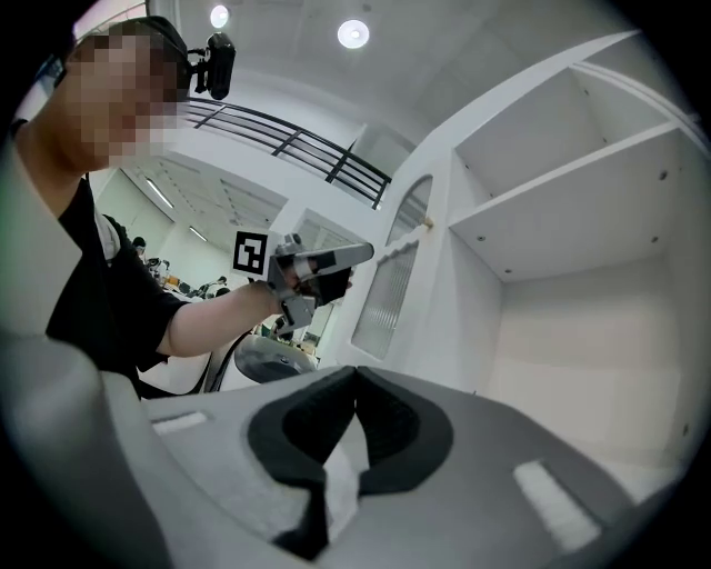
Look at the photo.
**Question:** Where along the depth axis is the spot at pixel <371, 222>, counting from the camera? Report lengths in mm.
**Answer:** 1999 millimeters.

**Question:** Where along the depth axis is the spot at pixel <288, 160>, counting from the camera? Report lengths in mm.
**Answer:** 1967 millimeters.

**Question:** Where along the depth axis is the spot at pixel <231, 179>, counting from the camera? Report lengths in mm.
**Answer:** 1617 millimeters.

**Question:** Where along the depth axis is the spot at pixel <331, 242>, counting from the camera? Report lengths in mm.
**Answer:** 2703 millimeters.

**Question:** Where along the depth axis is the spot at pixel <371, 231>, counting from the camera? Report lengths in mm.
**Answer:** 1981 millimeters.

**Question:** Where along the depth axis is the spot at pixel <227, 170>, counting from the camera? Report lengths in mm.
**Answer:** 1449 millimeters.

